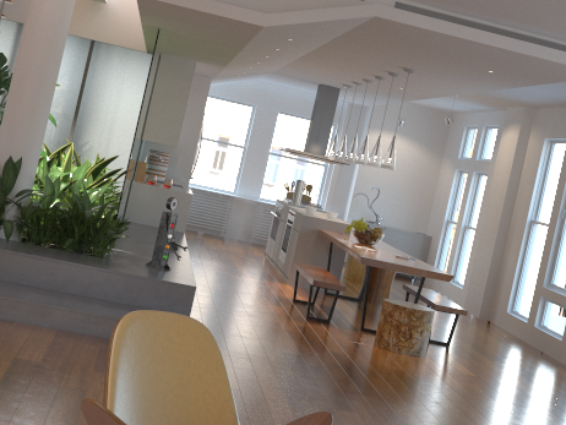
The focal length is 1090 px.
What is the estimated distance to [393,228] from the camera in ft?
55.2

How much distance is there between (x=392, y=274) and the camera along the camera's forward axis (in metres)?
12.6

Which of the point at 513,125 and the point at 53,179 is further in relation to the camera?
the point at 513,125

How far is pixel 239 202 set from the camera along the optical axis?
17470mm

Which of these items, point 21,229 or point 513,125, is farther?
point 513,125

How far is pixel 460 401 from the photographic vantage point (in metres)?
7.72

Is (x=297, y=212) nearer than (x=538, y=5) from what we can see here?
No

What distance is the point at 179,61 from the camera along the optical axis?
12.2 m

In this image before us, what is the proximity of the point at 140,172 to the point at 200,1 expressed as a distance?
546 centimetres

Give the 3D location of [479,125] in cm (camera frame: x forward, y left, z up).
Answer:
(1554, -285, 126)

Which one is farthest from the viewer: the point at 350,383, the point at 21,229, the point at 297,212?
the point at 297,212

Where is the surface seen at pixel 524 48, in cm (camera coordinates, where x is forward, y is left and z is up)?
(764, -173, 118)

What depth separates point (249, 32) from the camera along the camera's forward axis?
8.00 metres

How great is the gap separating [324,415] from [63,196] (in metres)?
5.21

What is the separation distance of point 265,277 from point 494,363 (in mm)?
3782

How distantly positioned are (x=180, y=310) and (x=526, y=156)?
6.59m

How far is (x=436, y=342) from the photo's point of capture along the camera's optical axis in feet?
34.1

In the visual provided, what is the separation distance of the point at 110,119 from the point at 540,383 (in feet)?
19.8

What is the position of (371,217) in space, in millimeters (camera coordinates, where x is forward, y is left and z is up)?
(17161, -1407, -78)

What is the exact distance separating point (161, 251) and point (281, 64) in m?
4.74

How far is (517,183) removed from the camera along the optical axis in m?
13.4

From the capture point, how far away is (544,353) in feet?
37.3

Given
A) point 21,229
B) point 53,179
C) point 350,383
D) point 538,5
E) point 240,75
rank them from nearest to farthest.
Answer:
point 538,5
point 350,383
point 21,229
point 53,179
point 240,75
